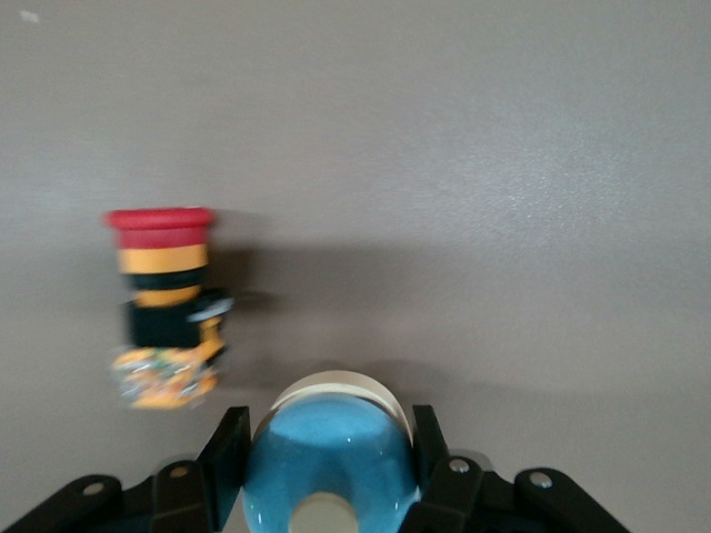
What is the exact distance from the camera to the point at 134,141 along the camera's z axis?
0.607 feet

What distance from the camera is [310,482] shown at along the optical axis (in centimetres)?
12.3

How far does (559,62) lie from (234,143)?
0.14 metres

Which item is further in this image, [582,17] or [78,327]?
[78,327]

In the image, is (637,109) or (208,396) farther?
(208,396)

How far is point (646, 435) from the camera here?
18.0 cm

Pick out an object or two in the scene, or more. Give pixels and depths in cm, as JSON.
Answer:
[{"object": "blue bell", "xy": [330, 460], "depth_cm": 12.4}]

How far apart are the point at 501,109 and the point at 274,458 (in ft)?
0.50

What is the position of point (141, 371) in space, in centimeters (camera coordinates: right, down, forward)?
(-8.3, 4.0, 16.5)

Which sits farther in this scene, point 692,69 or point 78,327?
point 78,327

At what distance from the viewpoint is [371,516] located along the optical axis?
122 mm

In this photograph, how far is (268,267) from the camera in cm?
18.6

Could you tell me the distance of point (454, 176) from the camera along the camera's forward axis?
0.18m

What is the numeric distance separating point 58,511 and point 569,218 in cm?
18.8

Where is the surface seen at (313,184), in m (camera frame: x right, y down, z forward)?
(-0.019, -0.035, 0.181)

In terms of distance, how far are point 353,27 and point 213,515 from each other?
7.07 inches

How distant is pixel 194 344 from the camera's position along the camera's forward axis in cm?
16.4

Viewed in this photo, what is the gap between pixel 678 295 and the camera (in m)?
0.17
